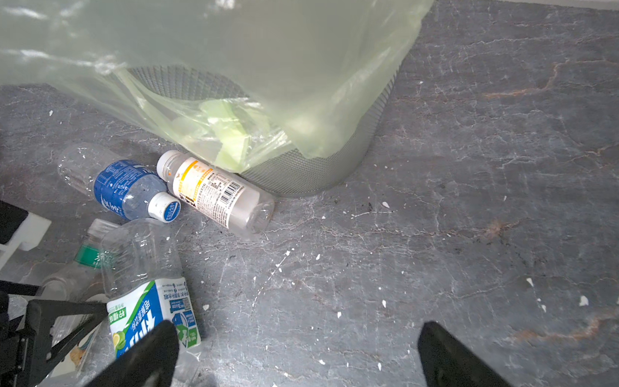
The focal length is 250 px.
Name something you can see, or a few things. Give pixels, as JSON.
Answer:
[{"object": "bin", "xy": [306, 174]}]

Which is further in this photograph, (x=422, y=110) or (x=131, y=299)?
(x=422, y=110)

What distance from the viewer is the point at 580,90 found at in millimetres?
332

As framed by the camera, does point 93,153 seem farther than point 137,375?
Yes

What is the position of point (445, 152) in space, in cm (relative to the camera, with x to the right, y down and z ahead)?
(17.2, -5.0, 32.3)

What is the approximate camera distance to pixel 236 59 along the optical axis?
0.244 feet

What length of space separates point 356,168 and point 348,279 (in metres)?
0.127

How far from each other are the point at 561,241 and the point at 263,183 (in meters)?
0.331

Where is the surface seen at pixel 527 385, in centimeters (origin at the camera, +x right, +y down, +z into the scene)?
(20.6, 17.0, 24.8)

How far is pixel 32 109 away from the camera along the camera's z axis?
41.1cm

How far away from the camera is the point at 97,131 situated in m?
0.383

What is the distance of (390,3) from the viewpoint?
88 mm

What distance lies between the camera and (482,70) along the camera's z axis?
0.354 meters

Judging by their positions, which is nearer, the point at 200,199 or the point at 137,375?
the point at 137,375

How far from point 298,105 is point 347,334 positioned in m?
0.248

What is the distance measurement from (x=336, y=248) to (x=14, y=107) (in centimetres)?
60.7

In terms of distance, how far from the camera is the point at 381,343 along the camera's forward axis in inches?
10.51

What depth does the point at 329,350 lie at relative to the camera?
10.59 inches
